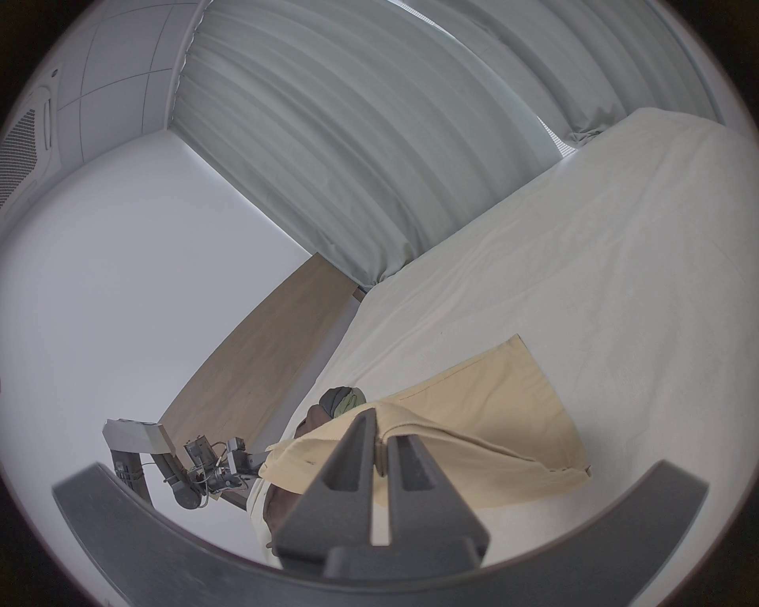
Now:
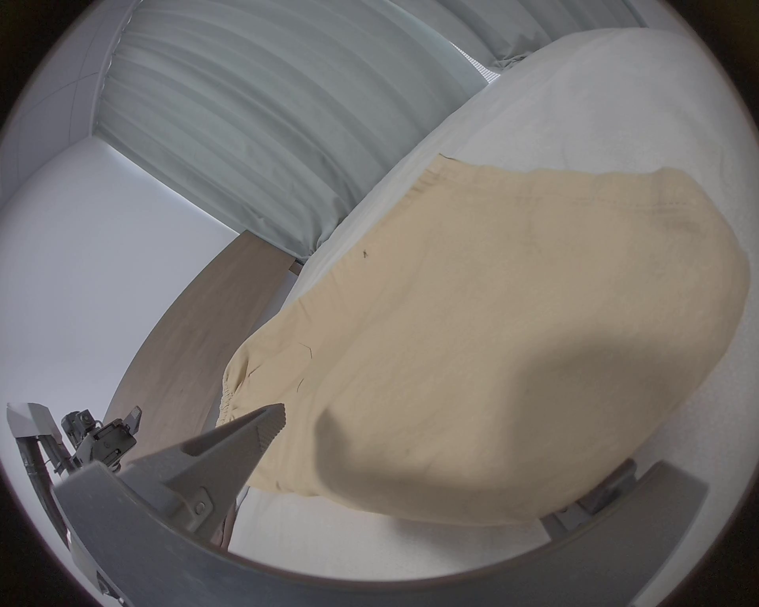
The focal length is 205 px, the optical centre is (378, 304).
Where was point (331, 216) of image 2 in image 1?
[399, 257]
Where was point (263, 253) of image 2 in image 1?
[331, 277]
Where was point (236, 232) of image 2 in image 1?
[309, 253]
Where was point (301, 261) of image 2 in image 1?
[364, 289]
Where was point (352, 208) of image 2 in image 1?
[419, 255]
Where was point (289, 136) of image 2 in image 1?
[370, 179]
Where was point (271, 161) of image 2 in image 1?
[350, 199]
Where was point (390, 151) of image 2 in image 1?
[462, 209]
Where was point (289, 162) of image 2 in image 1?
[367, 203]
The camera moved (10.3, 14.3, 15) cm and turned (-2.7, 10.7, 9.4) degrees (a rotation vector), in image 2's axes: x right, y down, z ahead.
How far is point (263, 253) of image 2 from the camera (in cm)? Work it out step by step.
Same point in image 1: (331, 277)
Lens distortion: too large to triangulate
Depth ≈ 115.2 cm
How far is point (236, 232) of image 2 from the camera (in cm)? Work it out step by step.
Same point in image 1: (309, 253)
Lens distortion: too large to triangulate
Depth ≈ 114.8 cm
